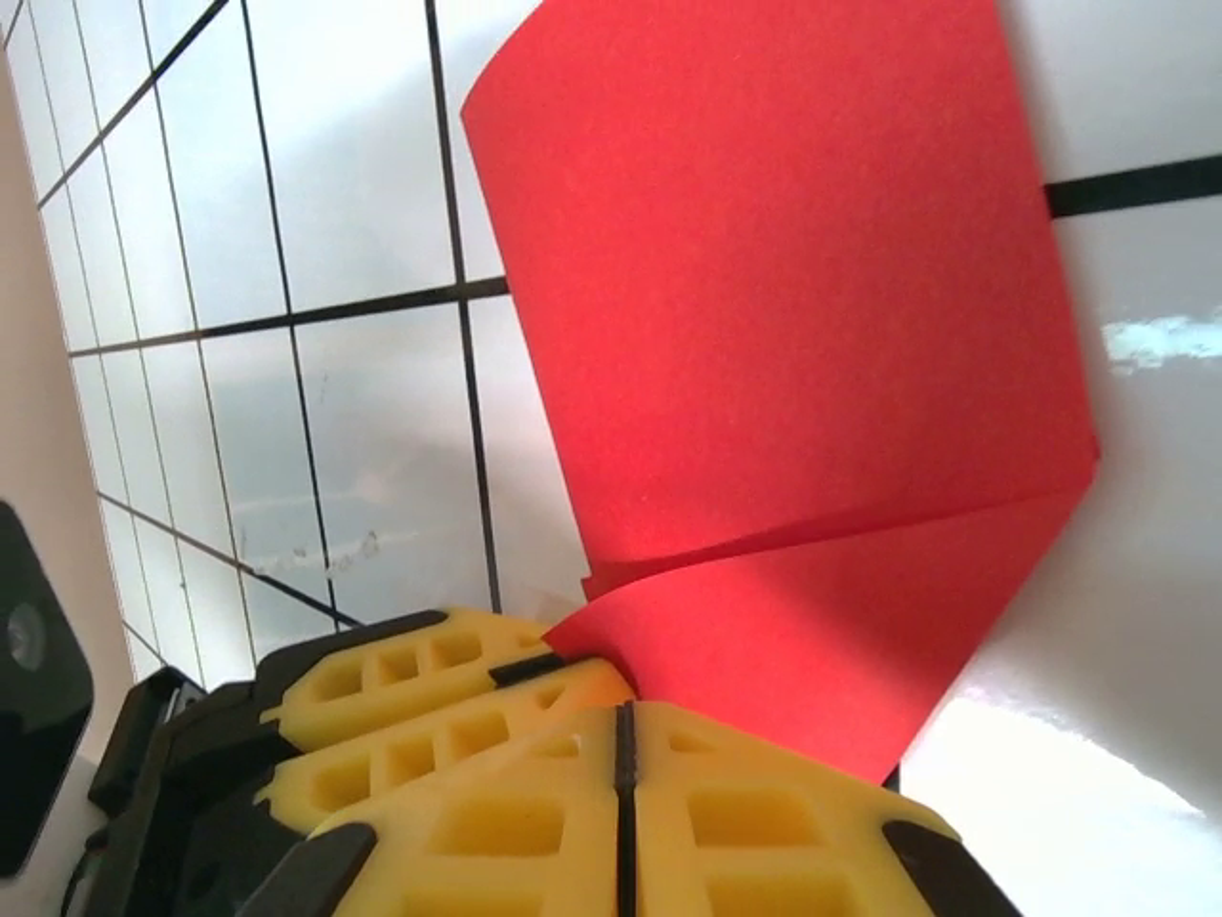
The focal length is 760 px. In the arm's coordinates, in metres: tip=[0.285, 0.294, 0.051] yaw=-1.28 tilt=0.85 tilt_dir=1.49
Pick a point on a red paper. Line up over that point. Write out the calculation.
Red paper: at (770, 214)
Where the gripper would land: (794, 653)
Error right in the image ≈ -0.006 m
Error up in the image ≈ 0.065 m
Image right, in the arm's axes = (cos(yaw), sin(yaw)) = (cos(-1.28), sin(-1.28)) = (0.287, -0.958)
Image up, in the arm's axes = (-sin(yaw), cos(yaw)) = (0.958, 0.287)
Move = error right · image right + error up · image up = -0.006 · (0.287, -0.958) + 0.065 · (0.958, 0.287) = (0.061, 0.024) m
Goal = tip + move = (0.285, 0.294) + (0.061, 0.024) = (0.346, 0.318) m
Distance to move = √(0.061² + 0.024²) = 0.066 m
Lined up before moving (within 0.02 m)? 0.066 ≥ 0.02, so no
